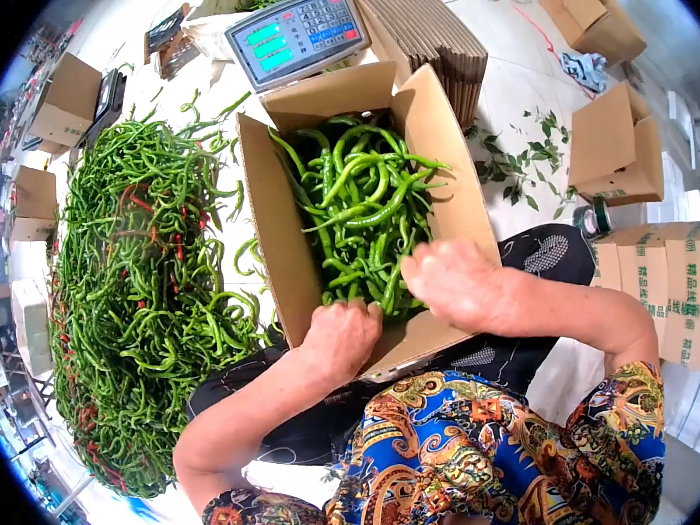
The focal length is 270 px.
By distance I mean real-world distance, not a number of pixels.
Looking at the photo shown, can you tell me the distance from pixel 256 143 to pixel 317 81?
109mm

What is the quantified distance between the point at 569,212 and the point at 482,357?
2.127 feet

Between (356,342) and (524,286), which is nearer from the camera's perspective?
(524,286)

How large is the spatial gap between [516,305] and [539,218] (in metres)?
0.653

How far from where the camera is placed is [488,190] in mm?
665

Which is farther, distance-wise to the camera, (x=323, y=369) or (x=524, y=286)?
(x=323, y=369)

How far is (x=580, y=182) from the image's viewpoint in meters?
0.624

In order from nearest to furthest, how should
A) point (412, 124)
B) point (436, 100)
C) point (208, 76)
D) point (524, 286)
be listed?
point (524, 286)
point (436, 100)
point (412, 124)
point (208, 76)

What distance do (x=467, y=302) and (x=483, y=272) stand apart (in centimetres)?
3.1

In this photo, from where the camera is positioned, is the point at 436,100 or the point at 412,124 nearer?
the point at 436,100

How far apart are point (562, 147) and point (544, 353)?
0.732 m

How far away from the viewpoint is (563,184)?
0.643 meters

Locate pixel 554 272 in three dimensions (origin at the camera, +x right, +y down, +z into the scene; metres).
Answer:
(0.267, 0.012, 0.278)

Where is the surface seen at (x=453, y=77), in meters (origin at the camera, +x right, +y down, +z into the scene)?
(0.177, -0.331, 0.367)

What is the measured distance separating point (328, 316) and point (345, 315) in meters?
0.020

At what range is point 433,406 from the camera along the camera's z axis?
1.012 feet

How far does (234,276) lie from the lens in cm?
71.7

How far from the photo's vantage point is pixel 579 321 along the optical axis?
6.96 inches

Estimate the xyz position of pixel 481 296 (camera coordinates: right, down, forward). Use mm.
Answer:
(112, 29, 209)

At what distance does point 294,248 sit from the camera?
0.325 m

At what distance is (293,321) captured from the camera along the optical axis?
0.961ft

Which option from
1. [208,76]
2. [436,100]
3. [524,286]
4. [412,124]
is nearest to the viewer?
[524,286]

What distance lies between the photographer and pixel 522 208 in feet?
2.173
